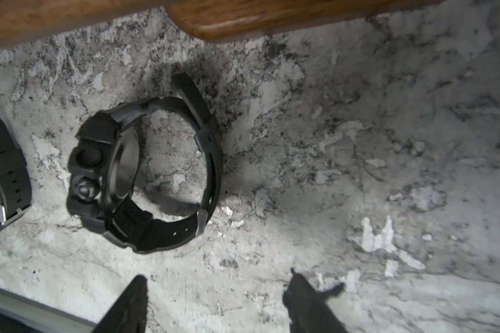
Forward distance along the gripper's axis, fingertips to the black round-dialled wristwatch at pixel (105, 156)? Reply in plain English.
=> Estimated 3.2 cm.
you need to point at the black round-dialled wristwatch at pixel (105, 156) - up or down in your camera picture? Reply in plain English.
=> Up, as the camera sees it.
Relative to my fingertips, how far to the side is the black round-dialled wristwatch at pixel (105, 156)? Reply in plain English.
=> It comes to 4.9 cm left.
